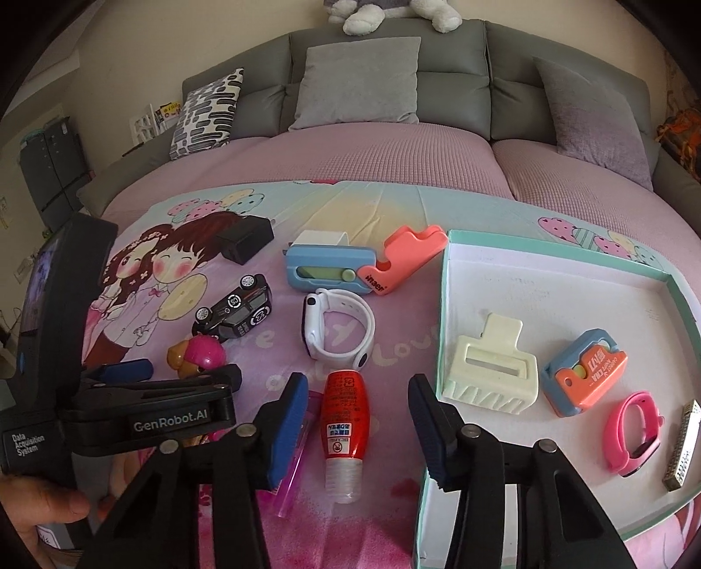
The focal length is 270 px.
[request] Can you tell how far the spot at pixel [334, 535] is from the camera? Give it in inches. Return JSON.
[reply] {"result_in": 4.1}
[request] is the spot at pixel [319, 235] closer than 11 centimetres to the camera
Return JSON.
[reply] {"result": false}
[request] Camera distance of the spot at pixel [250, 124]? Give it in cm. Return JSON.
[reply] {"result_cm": 86.0}
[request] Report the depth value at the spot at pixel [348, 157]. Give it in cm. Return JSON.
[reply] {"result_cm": 44.8}
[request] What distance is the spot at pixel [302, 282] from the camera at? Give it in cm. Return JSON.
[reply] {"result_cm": 21.0}
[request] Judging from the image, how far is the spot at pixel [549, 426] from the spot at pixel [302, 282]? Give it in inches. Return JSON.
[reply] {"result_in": 8.0}
